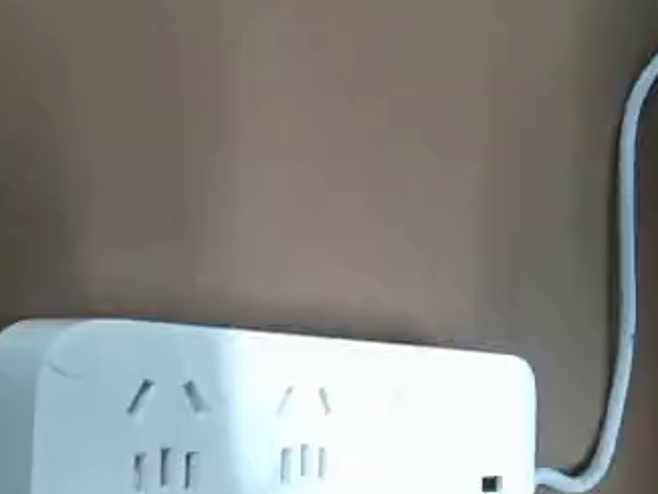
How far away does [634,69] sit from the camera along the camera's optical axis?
42.7cm

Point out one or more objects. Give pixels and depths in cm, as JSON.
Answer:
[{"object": "strip", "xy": [269, 446], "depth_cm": 17.2}]

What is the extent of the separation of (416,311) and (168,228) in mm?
107

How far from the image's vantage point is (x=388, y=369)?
0.677 feet

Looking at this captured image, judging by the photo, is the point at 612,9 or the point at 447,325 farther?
the point at 612,9

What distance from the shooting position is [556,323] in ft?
1.133

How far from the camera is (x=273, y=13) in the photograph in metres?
0.232

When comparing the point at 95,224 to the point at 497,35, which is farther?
the point at 497,35

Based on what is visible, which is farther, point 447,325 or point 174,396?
point 447,325

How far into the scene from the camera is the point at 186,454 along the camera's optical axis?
0.508 feet

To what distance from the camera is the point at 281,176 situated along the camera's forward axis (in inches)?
8.98

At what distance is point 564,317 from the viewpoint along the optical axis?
1.150 feet

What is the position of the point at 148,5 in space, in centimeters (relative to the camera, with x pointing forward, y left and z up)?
(19.8, 4.5, 6.0)

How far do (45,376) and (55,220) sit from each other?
4.9 centimetres

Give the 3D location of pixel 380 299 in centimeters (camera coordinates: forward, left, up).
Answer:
(25.7, -1.6, -1.7)

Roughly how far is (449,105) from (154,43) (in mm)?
131

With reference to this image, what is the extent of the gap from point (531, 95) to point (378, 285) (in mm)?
133

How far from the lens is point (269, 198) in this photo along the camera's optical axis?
8.81 inches
